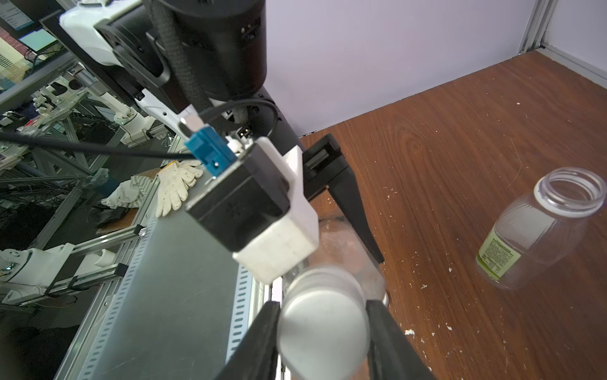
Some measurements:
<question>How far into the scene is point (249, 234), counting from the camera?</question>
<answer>7.7 cm.</answer>
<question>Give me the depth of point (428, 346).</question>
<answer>30.1 cm.</answer>
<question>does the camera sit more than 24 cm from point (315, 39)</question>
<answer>Yes.</answer>
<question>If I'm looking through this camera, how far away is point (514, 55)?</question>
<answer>59.7 cm.</answer>
